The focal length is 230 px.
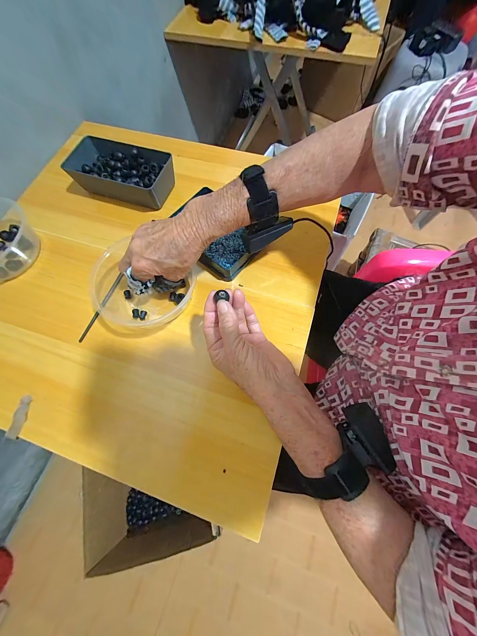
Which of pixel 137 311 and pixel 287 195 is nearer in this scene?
pixel 287 195

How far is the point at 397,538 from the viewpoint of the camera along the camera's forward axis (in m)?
0.20

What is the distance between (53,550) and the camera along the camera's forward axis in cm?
70.6

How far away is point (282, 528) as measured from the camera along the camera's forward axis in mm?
648

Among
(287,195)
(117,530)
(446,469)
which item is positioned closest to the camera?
(446,469)

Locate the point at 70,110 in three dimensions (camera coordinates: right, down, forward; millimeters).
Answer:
(-392, -485, 530)

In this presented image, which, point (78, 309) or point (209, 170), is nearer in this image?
point (78, 309)

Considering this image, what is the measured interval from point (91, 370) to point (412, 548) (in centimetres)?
40.5

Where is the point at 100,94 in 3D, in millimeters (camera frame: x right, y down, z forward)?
(-356, -576, 586)

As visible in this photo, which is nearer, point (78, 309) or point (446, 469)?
point (446, 469)

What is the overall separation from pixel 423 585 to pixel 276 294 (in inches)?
12.43

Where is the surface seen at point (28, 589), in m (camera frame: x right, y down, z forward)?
(-0.613, 0.790, 0.662)

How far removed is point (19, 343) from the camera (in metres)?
0.35

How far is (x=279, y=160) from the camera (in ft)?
0.80

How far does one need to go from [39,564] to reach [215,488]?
900mm

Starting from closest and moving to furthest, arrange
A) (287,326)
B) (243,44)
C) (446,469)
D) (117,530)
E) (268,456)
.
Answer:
(446,469) → (268,456) → (287,326) → (117,530) → (243,44)

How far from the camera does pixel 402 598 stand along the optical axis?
183 millimetres

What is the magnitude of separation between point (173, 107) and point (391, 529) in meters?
1.16

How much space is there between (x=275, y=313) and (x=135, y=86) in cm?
83.9

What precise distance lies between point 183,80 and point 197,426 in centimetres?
159.8

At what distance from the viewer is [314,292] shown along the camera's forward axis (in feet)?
1.16

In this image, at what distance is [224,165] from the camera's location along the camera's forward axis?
453 millimetres

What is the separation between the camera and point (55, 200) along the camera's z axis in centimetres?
43.8
